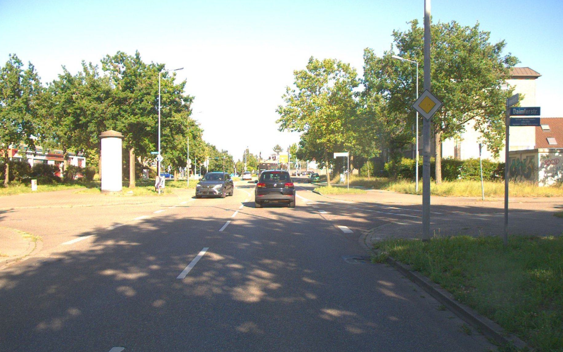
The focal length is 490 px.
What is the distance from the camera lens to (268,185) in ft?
70.3

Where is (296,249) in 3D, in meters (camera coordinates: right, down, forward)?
(0.31, 1.46, 10.35)

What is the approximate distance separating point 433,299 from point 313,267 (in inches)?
96.4

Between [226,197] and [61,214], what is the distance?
12.4 m

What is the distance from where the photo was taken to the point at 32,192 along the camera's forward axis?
35.4 meters

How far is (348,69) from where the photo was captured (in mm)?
41675

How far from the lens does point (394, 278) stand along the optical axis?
758cm

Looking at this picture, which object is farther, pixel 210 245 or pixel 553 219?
pixel 553 219

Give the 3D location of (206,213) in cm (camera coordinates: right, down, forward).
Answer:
(-298, 142, 1973)

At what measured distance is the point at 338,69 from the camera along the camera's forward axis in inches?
1645

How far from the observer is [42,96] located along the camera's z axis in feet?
124

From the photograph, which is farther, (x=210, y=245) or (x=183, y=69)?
(x=183, y=69)

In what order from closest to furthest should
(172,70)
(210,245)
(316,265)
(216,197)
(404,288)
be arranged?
1. (404,288)
2. (316,265)
3. (210,245)
4. (216,197)
5. (172,70)

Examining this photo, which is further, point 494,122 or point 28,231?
point 494,122

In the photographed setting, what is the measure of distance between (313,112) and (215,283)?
3689 centimetres

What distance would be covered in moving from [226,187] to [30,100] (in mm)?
16748

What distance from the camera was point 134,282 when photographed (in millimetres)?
7201

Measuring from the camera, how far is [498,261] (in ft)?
25.7

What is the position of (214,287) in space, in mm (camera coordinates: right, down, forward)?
(-933, 1471, 6892)

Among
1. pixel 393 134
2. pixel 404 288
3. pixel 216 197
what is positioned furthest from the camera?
pixel 393 134

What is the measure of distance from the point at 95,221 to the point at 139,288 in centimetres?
1201

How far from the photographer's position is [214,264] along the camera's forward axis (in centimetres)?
857

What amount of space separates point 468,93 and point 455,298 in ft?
113
